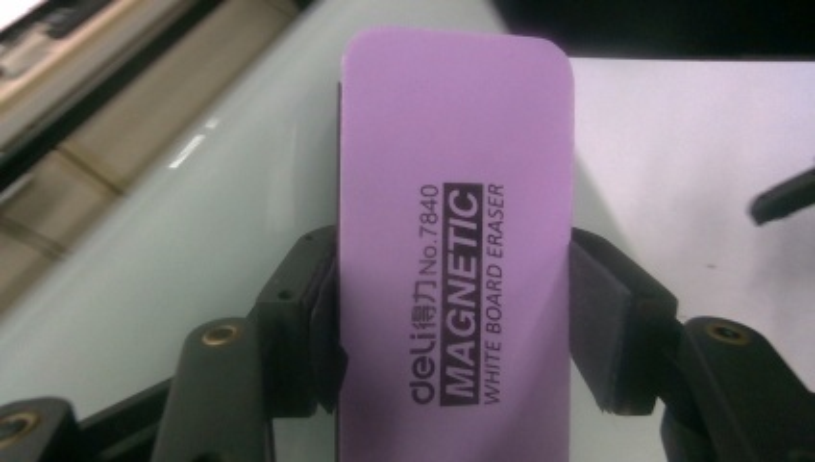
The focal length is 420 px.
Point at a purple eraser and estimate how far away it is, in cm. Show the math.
Position in the image: (456, 137)
Edge pixels: (338, 244), (565, 248)
Apparent size = sqrt((565 - 338)^2 + (248 - 244)^2) = 227 px
Actual size: about 4.6 cm
Distance = focal length * actual size / apparent size = 420 * 4.6 / 227 = 8.5 cm
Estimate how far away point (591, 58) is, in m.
0.472
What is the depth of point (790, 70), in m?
0.374
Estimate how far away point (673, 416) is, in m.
0.067
